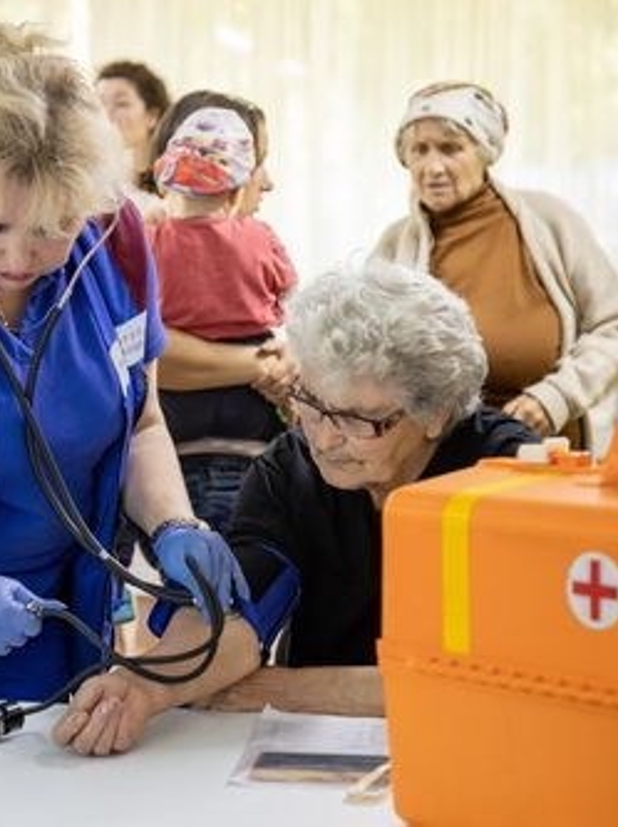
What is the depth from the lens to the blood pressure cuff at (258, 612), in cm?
176.1
